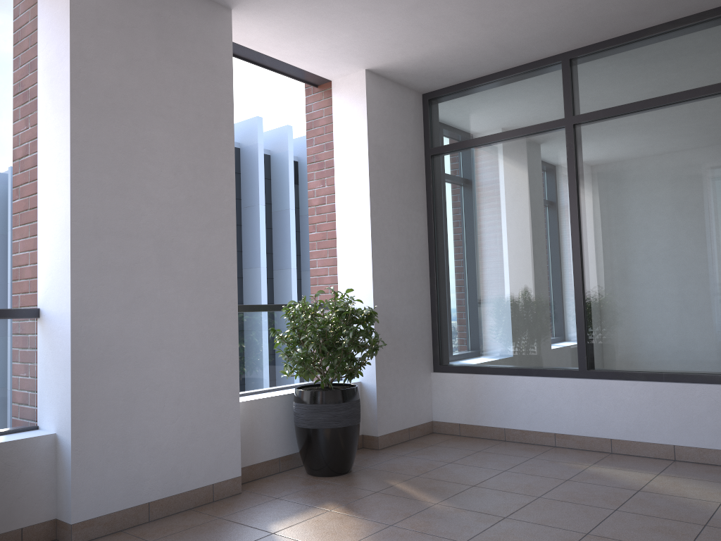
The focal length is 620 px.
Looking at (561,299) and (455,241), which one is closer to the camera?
(561,299)

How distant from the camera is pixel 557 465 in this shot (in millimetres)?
4032

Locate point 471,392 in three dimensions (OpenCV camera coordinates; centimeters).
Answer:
(89, 97, 501)

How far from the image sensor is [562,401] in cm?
453

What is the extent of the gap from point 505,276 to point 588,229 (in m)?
0.74

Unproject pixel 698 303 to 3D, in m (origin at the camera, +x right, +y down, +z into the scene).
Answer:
(2.19, 0.21, 4.04)

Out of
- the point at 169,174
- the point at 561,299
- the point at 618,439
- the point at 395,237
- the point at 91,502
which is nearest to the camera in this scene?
the point at 91,502

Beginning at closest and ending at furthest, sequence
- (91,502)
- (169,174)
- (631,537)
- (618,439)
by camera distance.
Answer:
(631,537), (91,502), (169,174), (618,439)

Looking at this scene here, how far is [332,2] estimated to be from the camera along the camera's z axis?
12.4 feet

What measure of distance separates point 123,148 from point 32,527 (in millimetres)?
1863

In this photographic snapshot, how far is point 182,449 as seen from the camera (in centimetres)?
335

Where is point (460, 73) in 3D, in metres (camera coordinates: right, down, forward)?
(0.80, -1.57, 4.99)

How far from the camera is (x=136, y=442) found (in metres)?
3.15

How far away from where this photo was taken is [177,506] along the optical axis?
3303 mm

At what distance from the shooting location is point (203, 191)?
3573 mm

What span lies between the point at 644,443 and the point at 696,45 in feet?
8.69

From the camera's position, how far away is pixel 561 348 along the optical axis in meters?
4.61

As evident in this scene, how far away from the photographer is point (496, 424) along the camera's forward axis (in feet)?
15.9

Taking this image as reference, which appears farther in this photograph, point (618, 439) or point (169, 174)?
point (618, 439)

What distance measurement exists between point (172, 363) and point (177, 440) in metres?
0.41

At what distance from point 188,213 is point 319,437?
5.17 ft

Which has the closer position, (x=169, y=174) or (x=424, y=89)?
(x=169, y=174)

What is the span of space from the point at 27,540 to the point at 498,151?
4023 millimetres
